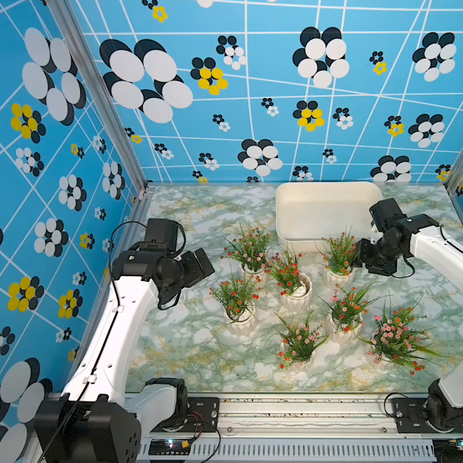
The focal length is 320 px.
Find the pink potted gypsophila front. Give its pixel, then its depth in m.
(299, 340), 0.737 m
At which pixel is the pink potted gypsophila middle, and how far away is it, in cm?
(345, 320), 78.8 cm
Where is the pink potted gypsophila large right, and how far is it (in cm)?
(397, 339), 71.7 cm
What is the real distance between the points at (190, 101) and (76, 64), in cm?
30.8
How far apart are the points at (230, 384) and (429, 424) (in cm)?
46.9
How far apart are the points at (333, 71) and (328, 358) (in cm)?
79.3
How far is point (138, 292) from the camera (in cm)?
49.4
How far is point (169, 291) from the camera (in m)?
0.701
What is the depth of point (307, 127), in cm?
108.4
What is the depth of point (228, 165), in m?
1.215
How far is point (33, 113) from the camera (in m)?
0.724
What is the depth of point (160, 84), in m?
0.962
